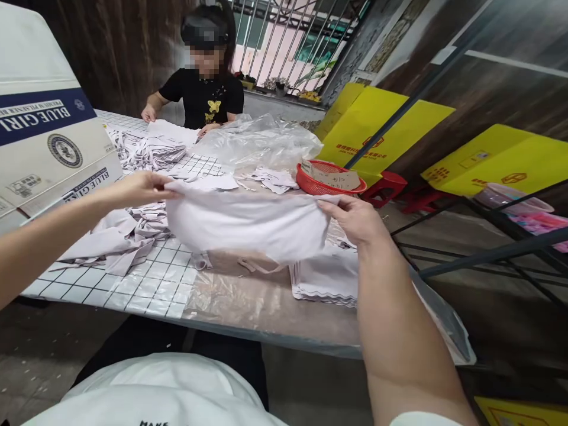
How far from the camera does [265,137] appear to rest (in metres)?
0.907

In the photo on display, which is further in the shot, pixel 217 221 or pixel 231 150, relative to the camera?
pixel 231 150

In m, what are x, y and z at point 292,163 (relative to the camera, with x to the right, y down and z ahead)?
(0.028, -0.319, 0.953)

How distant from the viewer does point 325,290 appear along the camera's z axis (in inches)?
18.17

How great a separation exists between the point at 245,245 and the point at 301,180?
0.611 m

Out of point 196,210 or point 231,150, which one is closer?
point 196,210

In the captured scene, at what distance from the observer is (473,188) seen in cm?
222.0

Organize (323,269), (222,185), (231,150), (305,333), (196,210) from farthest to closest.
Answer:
(231,150)
(222,185)
(323,269)
(305,333)
(196,210)

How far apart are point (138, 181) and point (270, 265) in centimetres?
38.8

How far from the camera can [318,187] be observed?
88.3 cm

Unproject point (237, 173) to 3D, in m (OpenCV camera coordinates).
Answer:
(-0.208, -0.234, 0.807)

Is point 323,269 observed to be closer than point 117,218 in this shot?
No

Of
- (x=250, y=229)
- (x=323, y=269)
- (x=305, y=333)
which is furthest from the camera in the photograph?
(x=323, y=269)

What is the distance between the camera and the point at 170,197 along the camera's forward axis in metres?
0.262

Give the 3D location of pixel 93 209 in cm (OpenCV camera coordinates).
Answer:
(-23.7, -0.6, 18.3)

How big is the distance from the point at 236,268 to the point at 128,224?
0.289m

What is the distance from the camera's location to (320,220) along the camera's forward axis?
36.1 cm

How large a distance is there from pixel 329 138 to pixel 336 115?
0.212 metres

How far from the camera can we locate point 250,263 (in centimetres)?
46.4

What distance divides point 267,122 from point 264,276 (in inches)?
39.96

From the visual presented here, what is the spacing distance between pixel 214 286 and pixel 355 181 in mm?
856

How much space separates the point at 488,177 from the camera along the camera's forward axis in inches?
84.00

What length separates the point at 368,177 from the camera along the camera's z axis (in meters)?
2.128
